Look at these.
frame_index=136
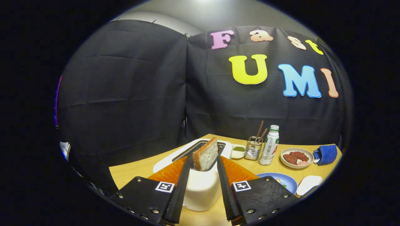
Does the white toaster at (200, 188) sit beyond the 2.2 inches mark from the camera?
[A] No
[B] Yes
[B]
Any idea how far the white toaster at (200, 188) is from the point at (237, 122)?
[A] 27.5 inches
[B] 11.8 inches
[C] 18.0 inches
[A]
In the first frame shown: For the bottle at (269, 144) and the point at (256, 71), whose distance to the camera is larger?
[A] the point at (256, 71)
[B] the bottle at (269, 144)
[A]
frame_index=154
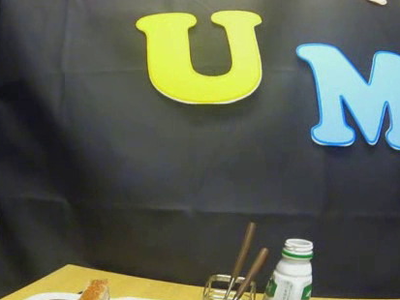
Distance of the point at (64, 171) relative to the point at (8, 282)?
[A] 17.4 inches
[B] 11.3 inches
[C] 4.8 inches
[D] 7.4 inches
[A]
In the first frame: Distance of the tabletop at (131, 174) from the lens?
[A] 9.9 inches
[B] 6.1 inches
[A]
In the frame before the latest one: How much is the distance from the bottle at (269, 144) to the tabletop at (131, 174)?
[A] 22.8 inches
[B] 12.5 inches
[A]
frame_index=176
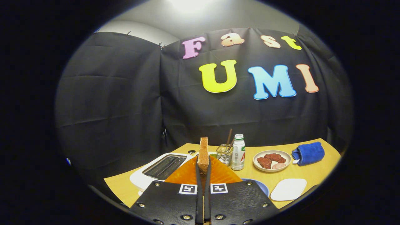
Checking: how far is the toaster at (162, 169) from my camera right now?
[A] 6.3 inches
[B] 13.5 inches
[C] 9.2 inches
[C]
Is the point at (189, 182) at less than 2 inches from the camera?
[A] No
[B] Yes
[A]
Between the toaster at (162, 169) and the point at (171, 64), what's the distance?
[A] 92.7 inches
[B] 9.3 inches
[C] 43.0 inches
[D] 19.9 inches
[C]
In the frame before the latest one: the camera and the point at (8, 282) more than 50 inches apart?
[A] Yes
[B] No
[B]
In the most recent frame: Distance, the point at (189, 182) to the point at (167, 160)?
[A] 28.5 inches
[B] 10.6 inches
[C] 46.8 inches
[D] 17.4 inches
[B]
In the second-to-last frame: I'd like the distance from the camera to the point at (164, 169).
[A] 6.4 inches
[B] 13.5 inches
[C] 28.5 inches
[C]
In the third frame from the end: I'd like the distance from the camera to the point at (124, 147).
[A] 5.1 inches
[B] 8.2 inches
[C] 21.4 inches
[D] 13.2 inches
[C]
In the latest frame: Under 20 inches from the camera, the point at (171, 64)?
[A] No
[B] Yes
[A]
